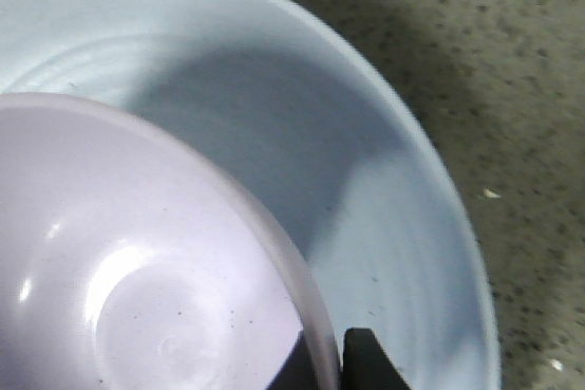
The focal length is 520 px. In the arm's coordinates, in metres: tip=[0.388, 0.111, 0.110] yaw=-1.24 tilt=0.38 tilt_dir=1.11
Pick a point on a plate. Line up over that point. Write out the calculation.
Plate: pixel (251, 81)
Going straight down, the gripper lands at: (369, 324)
Error right in the picture ≈ -0.037 m
Error up in the picture ≈ 0.071 m
Picture right, in the arm's axes = (cos(yaw), sin(yaw)) = (cos(-1.24), sin(-1.24)) = (0.325, -0.946)
Picture up, in the arm's axes = (-sin(yaw), cos(yaw)) = (0.946, 0.325)
Move = error right · picture right + error up · picture up = -0.037 · (0.325, -0.946) + 0.071 · (0.946, 0.325) = (0.055, 0.058) m
Goal = tip + move = (0.388, 0.111) + (0.055, 0.058) = (0.443, 0.169) m
Distance to move = √(0.055² + 0.058²) = 0.080 m
Already lined up (within 0.02 m)? 0.080 ≥ 0.02, so no
